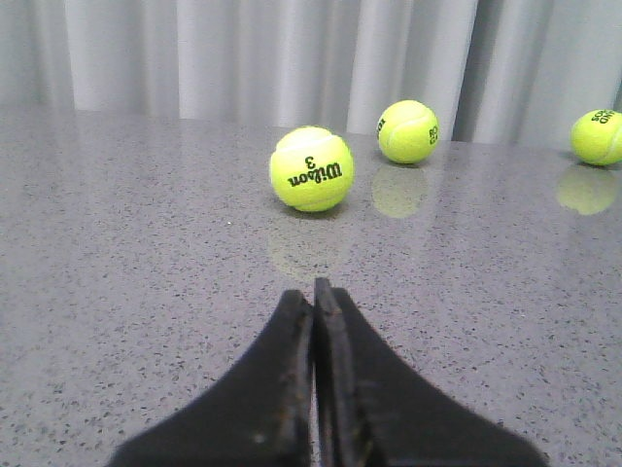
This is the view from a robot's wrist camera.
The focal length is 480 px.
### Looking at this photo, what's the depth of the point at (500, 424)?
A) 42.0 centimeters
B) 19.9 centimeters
B

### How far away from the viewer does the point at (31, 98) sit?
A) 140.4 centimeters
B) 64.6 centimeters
B

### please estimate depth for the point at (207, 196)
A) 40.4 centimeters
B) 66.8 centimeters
A

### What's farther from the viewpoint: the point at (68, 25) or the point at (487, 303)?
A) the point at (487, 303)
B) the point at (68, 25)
B

